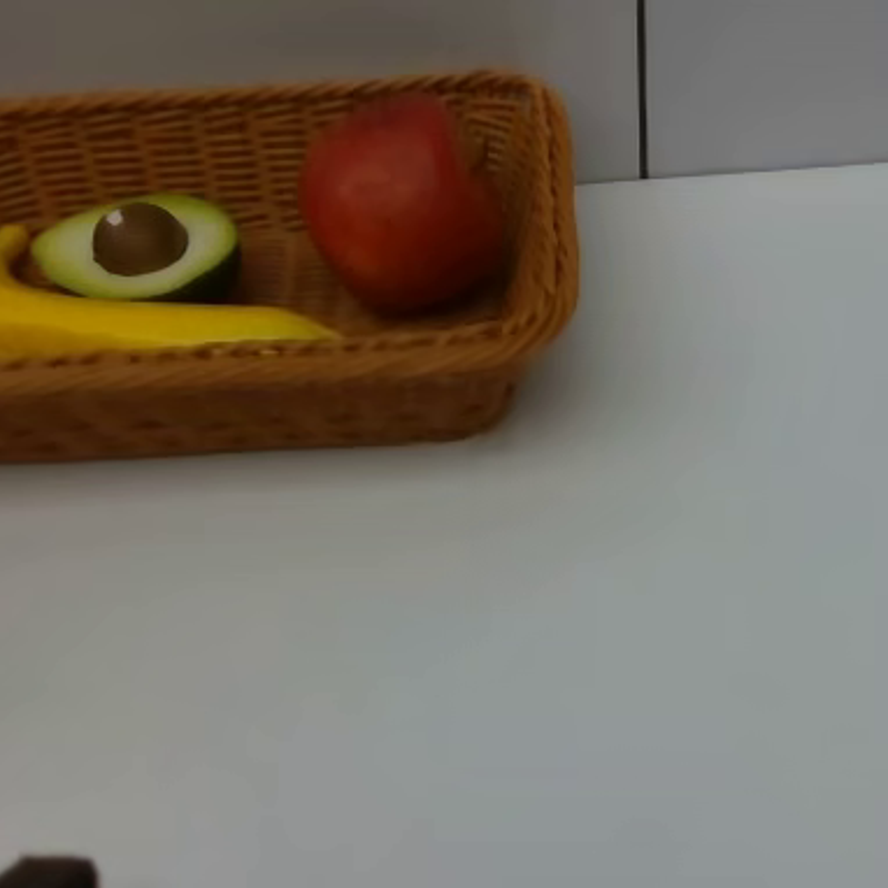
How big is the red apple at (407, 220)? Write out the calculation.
Actual span ~ 7.9 cm
Edge pixels: (349, 117), (453, 299)
Span in pixels = sqrt((453 - 349)**2 + (299 - 117)**2) = 210 px
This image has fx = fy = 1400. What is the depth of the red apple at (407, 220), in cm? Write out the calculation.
Distance = focal length * actual span / span in pixels = 1400 * 7.9 / 210 = 52.7 cm
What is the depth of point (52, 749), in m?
0.453
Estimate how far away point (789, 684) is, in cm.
45.6
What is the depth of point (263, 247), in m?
0.628
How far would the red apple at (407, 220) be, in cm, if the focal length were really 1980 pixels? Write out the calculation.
Distance = focal length * actual span / span in pixels = 1980 * 7.9 / 210 = 74.5 cm
